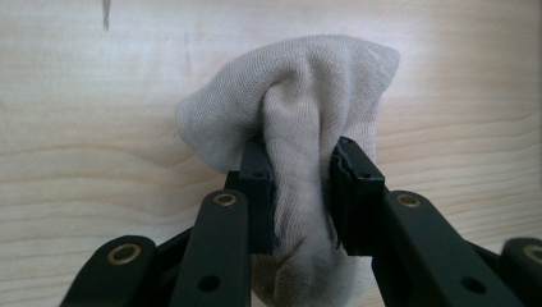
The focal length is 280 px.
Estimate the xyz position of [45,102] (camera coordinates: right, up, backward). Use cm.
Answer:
(-10.3, 2.3, -12.5)

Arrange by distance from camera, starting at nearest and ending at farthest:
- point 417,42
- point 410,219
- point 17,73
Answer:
point 410,219 → point 17,73 → point 417,42

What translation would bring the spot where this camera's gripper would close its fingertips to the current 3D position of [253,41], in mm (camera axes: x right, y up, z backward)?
(-19, 59, -29)

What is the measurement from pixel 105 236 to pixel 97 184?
2.6 cm

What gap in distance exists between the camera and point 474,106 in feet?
0.55

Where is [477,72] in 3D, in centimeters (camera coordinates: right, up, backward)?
(12.5, 4.9, -16.6)

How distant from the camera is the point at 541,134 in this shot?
17.7 centimetres

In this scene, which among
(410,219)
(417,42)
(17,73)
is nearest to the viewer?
(410,219)

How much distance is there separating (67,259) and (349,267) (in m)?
0.13

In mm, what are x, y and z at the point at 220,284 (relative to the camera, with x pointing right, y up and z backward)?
(-9, -23, -49)

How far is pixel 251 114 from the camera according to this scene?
0.10 m

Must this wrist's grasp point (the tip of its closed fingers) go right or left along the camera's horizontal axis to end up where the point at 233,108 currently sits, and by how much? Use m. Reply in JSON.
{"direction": "left", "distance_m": 0.023}

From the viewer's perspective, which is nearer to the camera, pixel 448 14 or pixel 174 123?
pixel 174 123

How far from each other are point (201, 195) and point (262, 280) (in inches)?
2.45

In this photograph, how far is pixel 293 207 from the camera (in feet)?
0.29

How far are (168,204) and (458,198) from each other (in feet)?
0.56

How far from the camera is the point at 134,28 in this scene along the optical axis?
0.13m

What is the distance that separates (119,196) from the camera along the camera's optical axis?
0.14 meters

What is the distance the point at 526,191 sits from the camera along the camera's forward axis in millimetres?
181

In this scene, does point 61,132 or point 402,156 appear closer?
point 61,132

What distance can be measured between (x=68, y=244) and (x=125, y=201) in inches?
1.32

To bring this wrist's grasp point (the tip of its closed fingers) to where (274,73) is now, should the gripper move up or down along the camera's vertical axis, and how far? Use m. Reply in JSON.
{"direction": "up", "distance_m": 0.028}

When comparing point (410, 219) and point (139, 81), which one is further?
point (139, 81)

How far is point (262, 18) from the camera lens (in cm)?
14.0

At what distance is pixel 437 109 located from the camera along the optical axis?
6.44 inches

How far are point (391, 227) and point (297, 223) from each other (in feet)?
0.10

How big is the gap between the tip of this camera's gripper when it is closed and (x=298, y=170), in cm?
2.2
